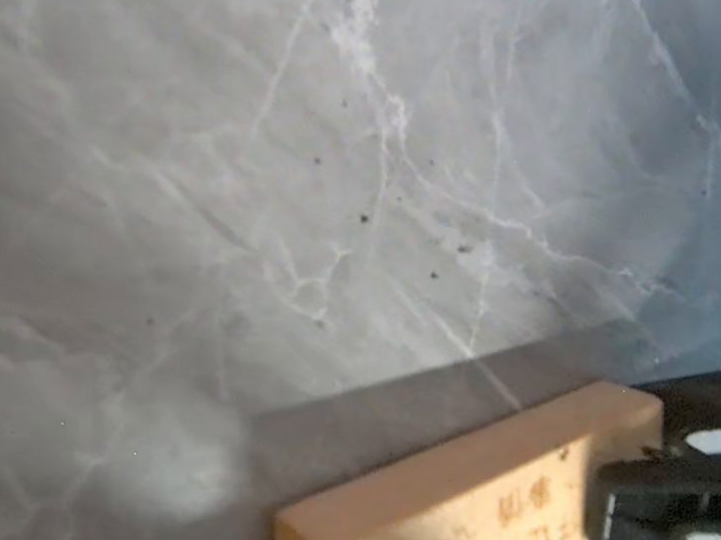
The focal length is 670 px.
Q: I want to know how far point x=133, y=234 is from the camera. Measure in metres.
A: Measured from the camera, point x=133, y=234 is 0.083 metres away.
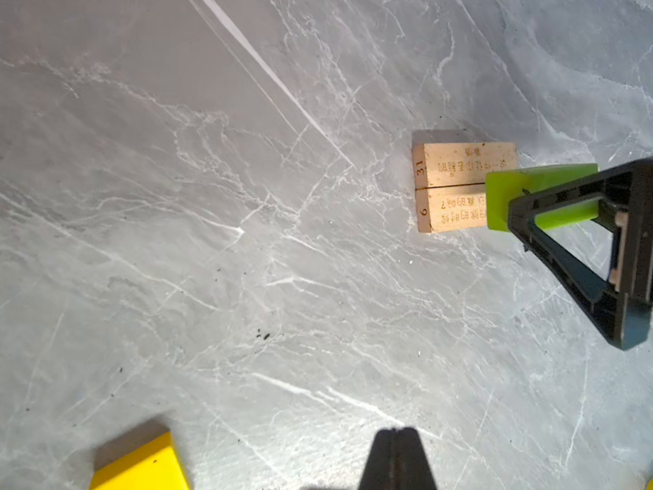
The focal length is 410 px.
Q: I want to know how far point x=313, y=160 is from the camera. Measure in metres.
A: Measured from the camera, point x=313, y=160 is 0.225 metres away.
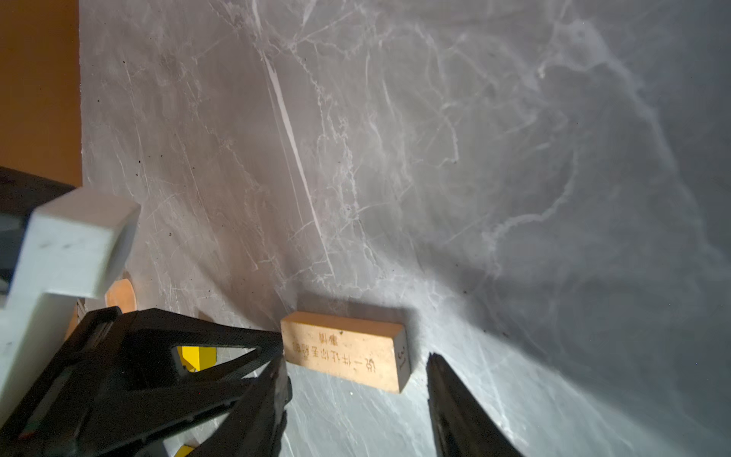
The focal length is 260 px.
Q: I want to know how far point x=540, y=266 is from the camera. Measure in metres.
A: Measured from the camera, point x=540, y=266 is 0.094 metres away.
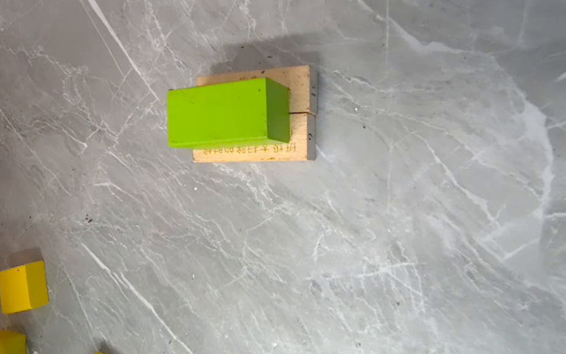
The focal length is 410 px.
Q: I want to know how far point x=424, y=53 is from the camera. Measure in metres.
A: Measured from the camera, point x=424, y=53 is 0.216 metres away.
